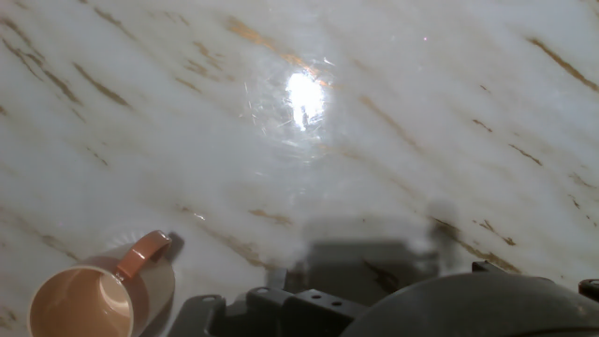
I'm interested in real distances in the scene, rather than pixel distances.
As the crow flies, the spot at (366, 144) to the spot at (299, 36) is 12.7 centimeters.
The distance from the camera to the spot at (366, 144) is 42.4 centimeters.
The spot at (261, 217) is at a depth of 42.7 centimeters.
